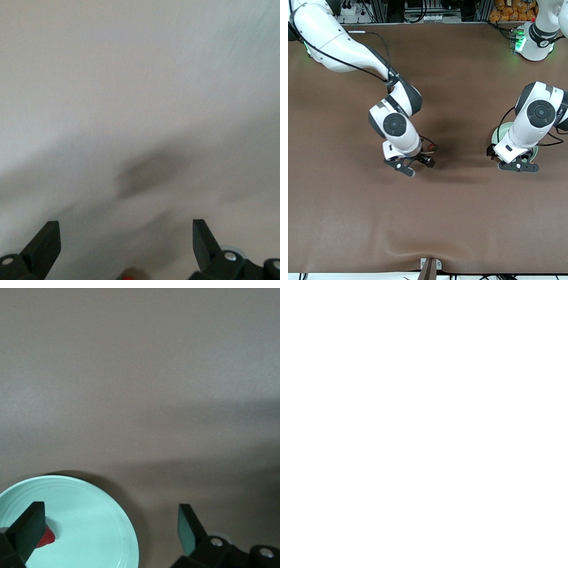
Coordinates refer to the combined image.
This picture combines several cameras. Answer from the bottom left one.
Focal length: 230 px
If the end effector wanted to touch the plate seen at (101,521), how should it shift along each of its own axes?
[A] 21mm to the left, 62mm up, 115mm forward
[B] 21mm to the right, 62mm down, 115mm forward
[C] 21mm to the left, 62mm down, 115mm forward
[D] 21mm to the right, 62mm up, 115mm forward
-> [C]
